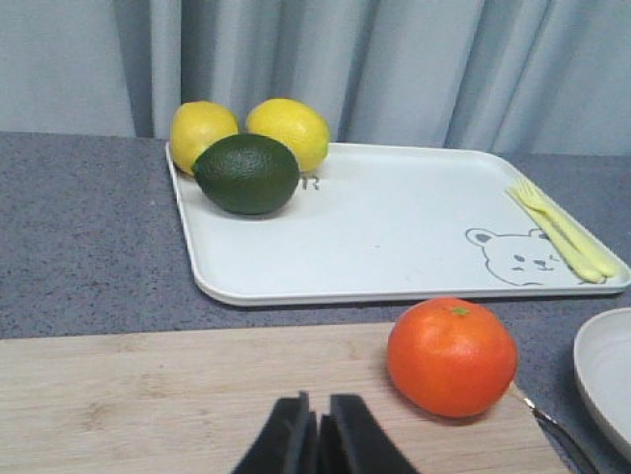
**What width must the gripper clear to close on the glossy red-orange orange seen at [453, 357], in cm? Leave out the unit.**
6.9

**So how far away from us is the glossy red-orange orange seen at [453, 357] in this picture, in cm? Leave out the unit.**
34.3

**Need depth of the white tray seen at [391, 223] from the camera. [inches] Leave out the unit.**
22.7

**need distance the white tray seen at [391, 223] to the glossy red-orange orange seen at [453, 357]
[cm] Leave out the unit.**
25.3

